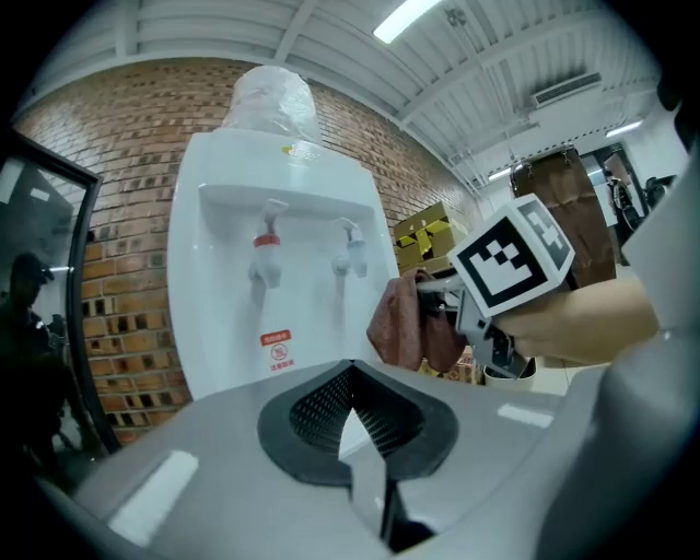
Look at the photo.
Input: Estimate the distance from the camera to pixel (x=301, y=311). Round it.
Output: Depth: 19 cm.
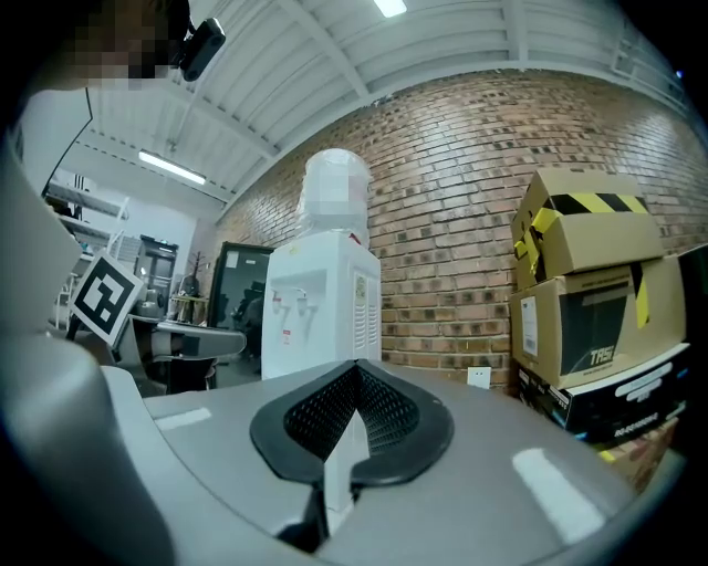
Input: Estimate the distance from the camera to pixel (x=436, y=313). Round it.
Output: Depth: 62 cm.
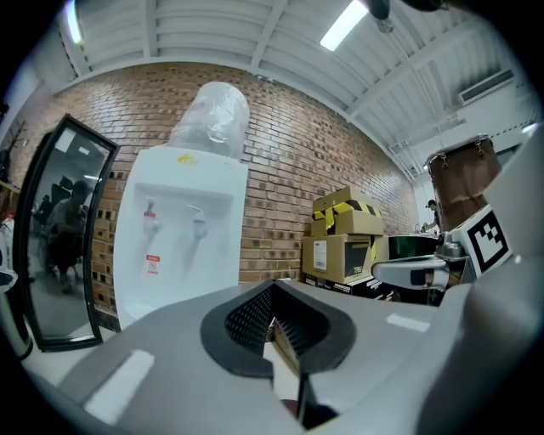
Input: Estimate the distance from the camera to pixel (x=161, y=231). Round it.
Output: Depth: 24 cm.
